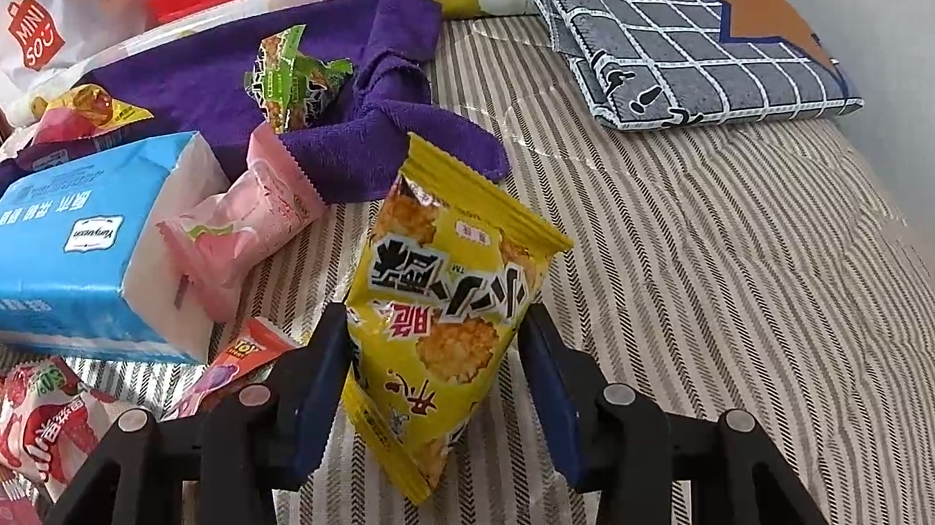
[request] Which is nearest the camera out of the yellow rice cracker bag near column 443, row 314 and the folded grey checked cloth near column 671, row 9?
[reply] the yellow rice cracker bag
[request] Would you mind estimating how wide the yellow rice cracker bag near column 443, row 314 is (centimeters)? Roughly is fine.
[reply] ~4 centimetres
